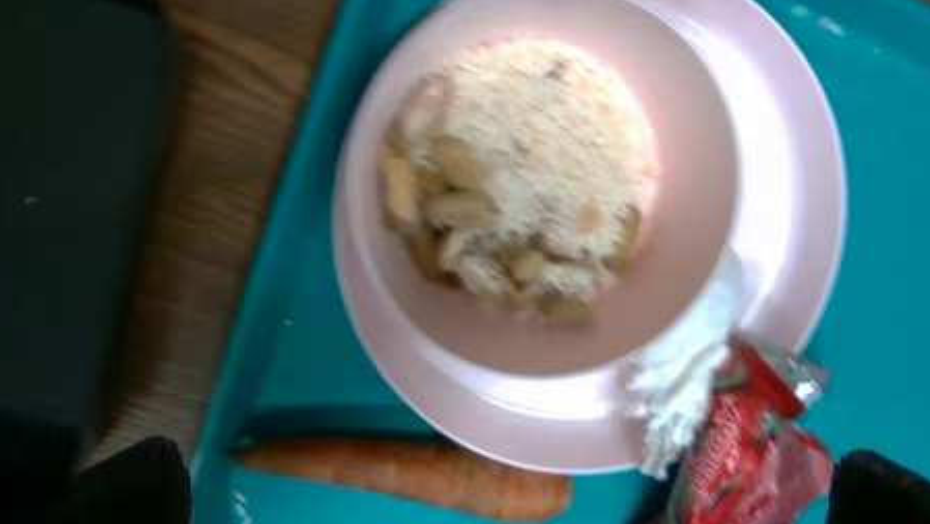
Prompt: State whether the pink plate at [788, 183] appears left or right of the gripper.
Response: right

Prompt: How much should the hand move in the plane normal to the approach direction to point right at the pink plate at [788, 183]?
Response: right 10.7 centimeters and down 2.3 centimeters

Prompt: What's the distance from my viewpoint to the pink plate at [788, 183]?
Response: 25.9 centimeters

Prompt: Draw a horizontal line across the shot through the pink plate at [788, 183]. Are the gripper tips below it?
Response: yes

